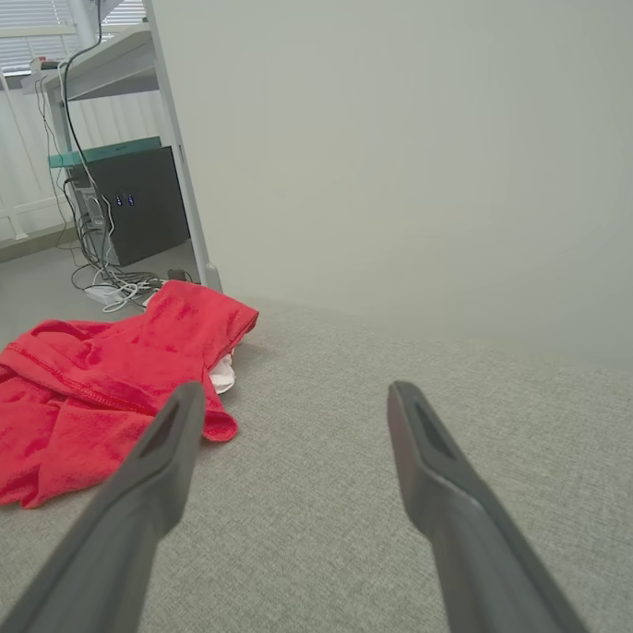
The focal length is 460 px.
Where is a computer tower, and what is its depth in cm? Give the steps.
Position in the image: (137, 213)
Edges: (119, 155), (142, 258)
Apparent span = √((142 - 119)² + (258 - 155)²) = 106 px
Actual span ≈ 41.0 cm
Depth = focal length × actual span / apparent span = 460 × 41.0 / 106 = 177.9 cm
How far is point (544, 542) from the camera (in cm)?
18.2
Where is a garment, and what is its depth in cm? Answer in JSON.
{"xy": [30, 433], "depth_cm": 26.8}
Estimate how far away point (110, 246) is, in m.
1.834
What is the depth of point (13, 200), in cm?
229.3
